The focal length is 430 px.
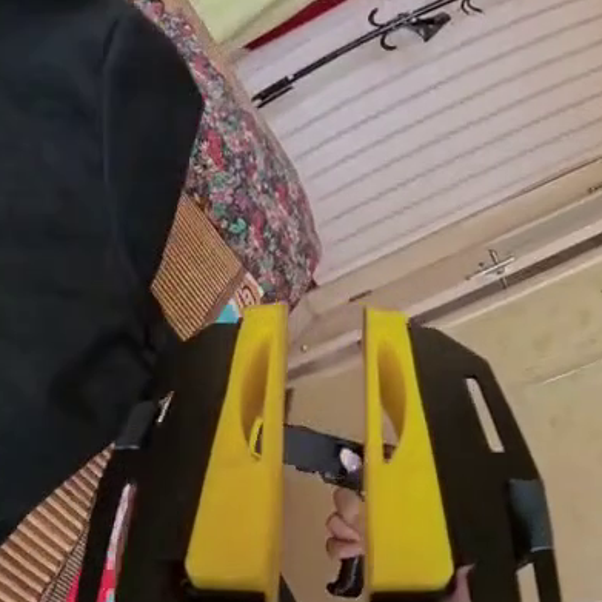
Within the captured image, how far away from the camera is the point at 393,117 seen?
7.114 ft

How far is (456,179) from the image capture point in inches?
90.18

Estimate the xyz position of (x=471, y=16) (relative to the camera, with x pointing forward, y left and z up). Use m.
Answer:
(1.835, -0.842, 1.461)

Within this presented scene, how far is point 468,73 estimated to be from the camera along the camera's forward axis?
1.986m

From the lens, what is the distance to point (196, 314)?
0.476m

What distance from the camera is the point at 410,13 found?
175.2cm

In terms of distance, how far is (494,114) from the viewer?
2.075 meters

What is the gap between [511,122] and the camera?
2079 millimetres

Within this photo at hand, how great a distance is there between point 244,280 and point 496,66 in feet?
6.913

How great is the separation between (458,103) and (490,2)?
0.578 metres

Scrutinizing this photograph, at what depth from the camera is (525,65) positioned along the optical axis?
191.2 cm

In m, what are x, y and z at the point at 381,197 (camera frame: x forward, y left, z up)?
(2.409, -0.450, 0.590)

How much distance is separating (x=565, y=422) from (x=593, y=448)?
0.115 metres

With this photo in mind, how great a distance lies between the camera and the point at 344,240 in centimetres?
257.0

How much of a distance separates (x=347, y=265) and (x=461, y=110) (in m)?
1.126

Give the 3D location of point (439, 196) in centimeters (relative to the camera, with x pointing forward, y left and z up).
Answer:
(235.7, -78.3, 60.3)
